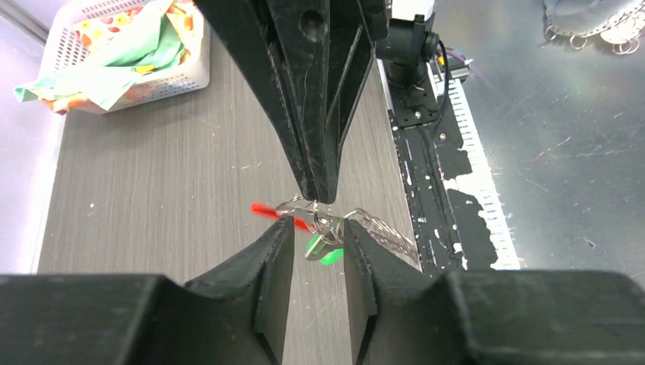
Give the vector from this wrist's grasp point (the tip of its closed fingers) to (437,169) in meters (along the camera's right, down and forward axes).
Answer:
(0.184, -0.041, 0.366)

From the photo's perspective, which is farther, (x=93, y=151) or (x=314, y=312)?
(x=93, y=151)

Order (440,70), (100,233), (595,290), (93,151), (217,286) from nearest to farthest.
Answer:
(595,290) → (217,286) → (440,70) → (100,233) → (93,151)

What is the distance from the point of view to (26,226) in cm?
64.6

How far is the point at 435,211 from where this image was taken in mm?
496

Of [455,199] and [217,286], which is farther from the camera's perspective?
[455,199]

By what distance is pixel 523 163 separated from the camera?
48.7cm

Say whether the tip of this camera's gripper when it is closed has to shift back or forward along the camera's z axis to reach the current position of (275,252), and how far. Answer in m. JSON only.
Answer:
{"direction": "back", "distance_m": 0.050}

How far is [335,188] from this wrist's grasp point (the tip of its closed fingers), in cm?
1.8

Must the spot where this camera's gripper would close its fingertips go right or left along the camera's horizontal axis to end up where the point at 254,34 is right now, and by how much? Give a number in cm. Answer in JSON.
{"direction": "left", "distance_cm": 2.0}

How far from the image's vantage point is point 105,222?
0.625 meters

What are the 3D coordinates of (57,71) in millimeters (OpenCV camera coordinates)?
(-536, -228, 658)

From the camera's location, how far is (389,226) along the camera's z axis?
0.501 m

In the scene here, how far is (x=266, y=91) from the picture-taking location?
0.123 metres

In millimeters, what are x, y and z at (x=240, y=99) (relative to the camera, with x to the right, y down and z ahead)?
(-161, -169, 649)

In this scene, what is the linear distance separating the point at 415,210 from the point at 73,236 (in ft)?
2.104

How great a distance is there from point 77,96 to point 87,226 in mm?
246

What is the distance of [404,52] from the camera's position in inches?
18.22

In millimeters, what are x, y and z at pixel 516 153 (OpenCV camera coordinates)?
(294, -46, 494)

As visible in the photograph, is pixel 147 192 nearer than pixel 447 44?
No

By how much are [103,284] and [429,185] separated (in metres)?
0.512

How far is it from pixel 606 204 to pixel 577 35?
0.931ft

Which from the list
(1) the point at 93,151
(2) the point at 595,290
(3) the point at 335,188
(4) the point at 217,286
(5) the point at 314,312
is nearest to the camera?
(2) the point at 595,290

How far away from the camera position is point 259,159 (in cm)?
59.4

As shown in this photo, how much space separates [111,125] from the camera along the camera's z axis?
0.705 m

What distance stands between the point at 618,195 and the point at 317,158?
1.680ft

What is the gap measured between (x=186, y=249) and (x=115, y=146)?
29.8cm
